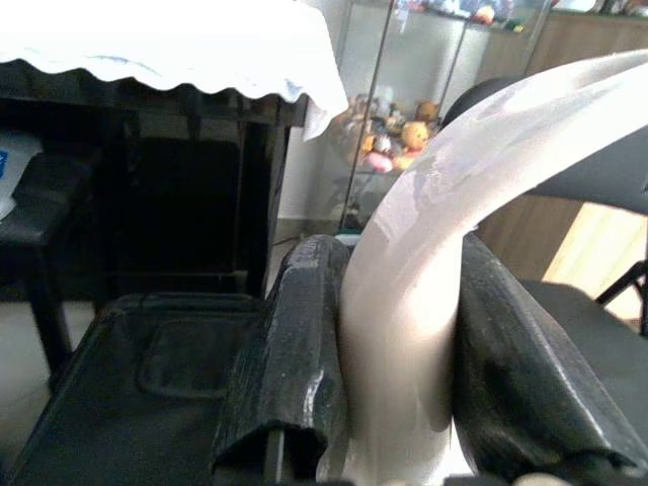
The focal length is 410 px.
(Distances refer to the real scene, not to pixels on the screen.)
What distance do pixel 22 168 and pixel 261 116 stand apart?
38.4 centimetres

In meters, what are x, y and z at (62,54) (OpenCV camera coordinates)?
(-0.323, -0.228, 0.501)

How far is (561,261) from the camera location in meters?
1.040

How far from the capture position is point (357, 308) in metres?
0.063

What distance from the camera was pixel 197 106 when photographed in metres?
0.577

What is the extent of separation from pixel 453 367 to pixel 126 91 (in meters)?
0.599

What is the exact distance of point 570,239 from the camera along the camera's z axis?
1.011 meters

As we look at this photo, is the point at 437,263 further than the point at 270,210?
No

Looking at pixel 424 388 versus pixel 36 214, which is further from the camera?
pixel 36 214

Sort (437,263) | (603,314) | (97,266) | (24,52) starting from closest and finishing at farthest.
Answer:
(437,263) < (24,52) < (603,314) < (97,266)

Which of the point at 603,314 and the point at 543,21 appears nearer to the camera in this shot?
the point at 603,314

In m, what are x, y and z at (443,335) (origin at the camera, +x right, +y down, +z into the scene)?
(0.019, 0.015, 0.062)

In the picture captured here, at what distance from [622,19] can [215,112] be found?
0.999 m

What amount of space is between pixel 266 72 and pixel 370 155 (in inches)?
21.92

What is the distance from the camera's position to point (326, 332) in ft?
0.193

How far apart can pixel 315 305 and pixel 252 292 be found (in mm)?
892

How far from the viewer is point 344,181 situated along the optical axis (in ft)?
3.693

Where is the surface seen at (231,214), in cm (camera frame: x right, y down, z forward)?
(-22.6, -6.0, 100.2)

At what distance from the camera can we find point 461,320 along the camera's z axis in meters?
0.063

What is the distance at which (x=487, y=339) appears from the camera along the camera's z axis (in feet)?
0.189

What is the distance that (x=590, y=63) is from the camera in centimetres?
6.4

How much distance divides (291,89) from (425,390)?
0.572 m

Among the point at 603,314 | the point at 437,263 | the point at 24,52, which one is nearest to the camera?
the point at 437,263
